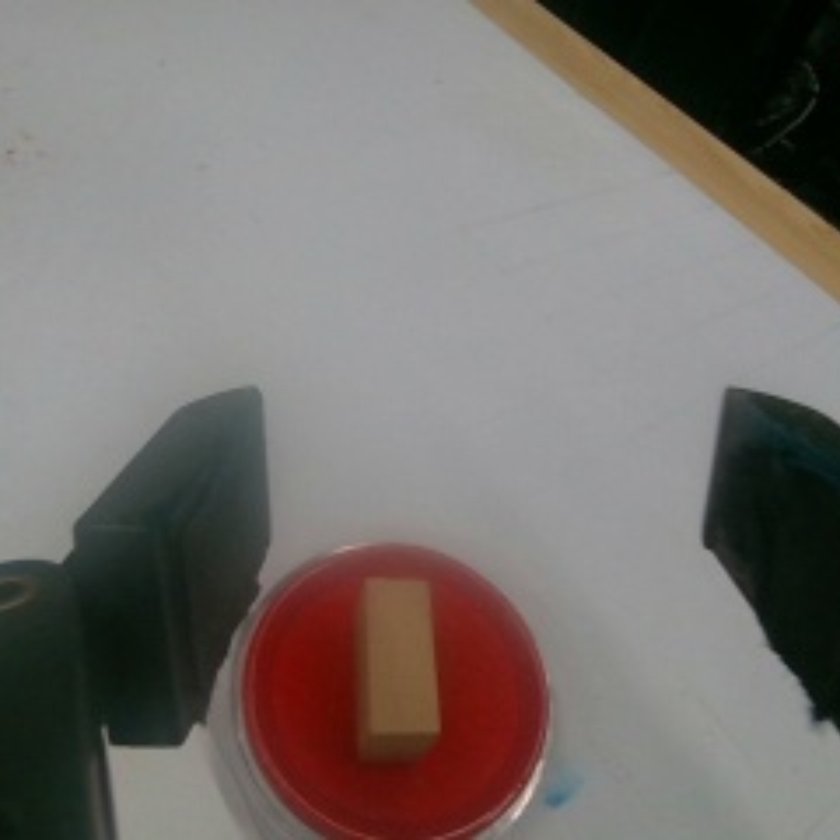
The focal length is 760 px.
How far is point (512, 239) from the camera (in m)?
0.339
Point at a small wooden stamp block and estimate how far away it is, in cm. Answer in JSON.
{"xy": [397, 670], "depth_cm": 16.2}
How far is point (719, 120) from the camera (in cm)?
171.2
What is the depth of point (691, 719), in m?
0.213
